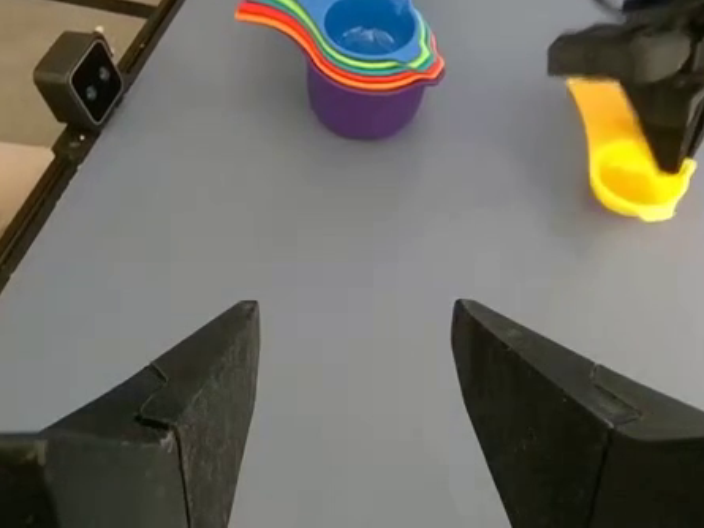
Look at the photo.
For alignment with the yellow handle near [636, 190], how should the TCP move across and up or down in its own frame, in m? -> 0.176m to the right, 0.021m down.
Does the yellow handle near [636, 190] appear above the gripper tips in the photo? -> Yes.
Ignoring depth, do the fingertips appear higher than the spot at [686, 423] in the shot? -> Yes.
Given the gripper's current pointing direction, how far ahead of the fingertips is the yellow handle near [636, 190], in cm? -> 20.0cm.
